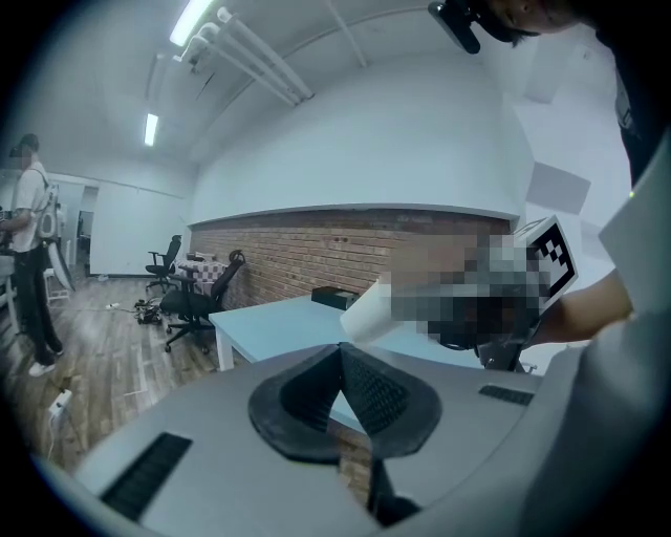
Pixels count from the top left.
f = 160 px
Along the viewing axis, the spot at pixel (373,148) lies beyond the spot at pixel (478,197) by 11.3 inches.
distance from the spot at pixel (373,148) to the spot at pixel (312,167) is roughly 20.2 inches
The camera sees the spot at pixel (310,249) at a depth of 52.1 inches.
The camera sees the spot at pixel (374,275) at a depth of 41.7 inches.
